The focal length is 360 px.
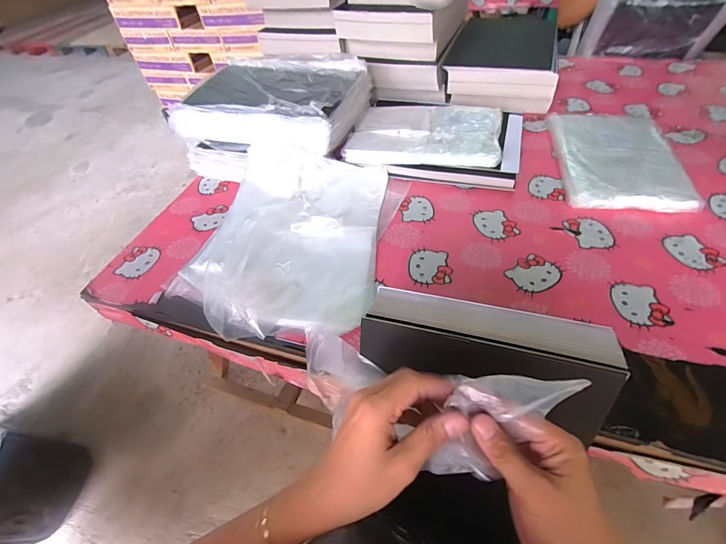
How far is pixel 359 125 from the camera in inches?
34.63

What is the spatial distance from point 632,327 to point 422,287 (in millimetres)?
312

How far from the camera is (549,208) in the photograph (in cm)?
70.8

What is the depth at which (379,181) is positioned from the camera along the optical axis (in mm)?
798

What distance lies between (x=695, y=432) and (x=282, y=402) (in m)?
0.99

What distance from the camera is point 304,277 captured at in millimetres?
622

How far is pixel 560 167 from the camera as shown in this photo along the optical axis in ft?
2.53

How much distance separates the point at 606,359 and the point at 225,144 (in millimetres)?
823

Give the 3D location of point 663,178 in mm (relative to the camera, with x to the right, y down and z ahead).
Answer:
(581, -180, 690)

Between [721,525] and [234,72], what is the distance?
182.1 centimetres

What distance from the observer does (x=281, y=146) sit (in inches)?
28.94

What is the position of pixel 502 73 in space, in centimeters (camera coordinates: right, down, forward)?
(35.2, -50.3, 90.3)

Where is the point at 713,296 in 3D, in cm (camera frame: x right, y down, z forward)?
(53.9, 3.8, 54.7)

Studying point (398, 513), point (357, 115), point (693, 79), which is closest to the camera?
point (398, 513)

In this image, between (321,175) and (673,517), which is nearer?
(321,175)

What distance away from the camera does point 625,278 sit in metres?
0.58

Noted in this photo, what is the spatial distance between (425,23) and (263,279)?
0.72 metres

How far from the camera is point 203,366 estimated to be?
156.7 centimetres

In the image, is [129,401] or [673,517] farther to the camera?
[129,401]

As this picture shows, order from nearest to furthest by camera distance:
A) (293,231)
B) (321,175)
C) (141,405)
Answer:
(293,231)
(321,175)
(141,405)

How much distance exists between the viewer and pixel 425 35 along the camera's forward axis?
0.86 metres

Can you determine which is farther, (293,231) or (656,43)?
(656,43)

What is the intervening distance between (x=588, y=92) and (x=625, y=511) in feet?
4.23
